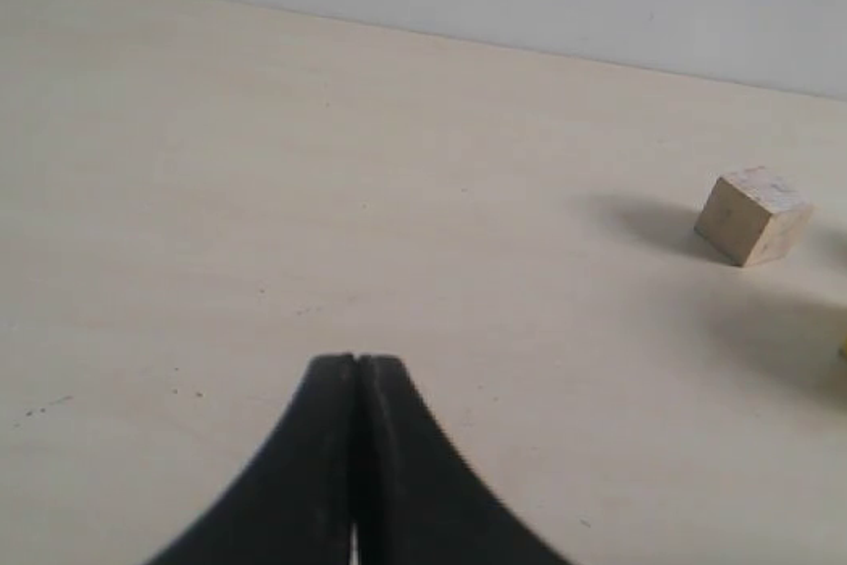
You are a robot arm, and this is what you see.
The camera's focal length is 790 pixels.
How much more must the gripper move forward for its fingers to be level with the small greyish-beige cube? roughly 317 mm
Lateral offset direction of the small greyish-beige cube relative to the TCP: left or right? right
